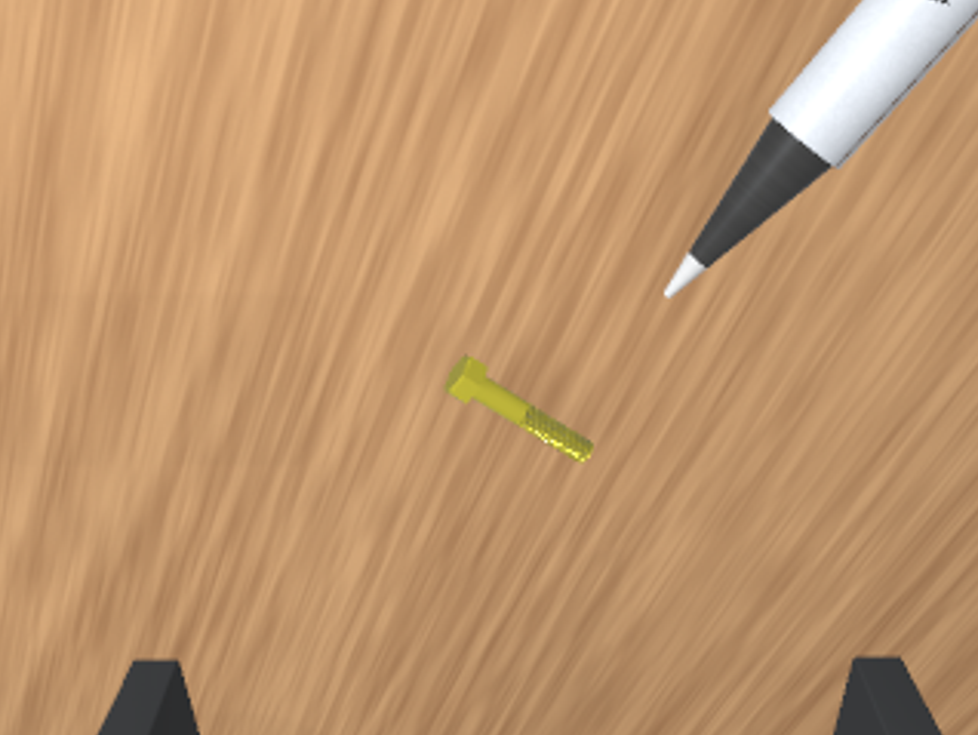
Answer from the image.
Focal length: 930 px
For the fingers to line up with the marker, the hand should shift 7 cm right.
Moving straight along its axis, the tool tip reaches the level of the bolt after 8 cm.
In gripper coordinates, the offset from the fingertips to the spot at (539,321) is 1 cm right, 2 cm up and 8 cm forward.
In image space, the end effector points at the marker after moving up.
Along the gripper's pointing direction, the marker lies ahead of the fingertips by 7 cm.
